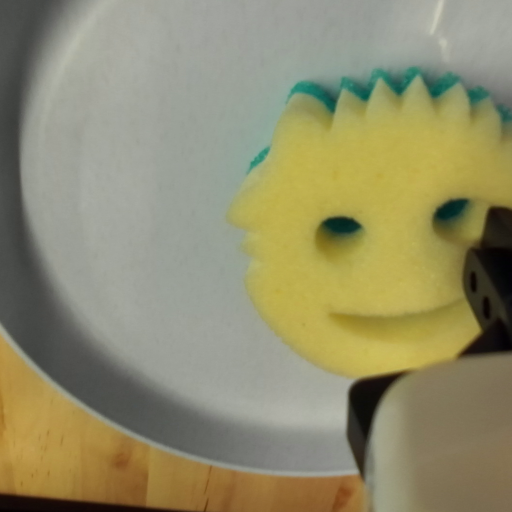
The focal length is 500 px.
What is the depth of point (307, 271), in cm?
15.9
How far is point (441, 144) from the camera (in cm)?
13.9
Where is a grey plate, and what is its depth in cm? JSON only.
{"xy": [111, 98], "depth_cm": 16.6}
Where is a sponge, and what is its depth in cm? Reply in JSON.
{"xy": [382, 171], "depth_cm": 14.3}
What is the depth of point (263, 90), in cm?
16.7
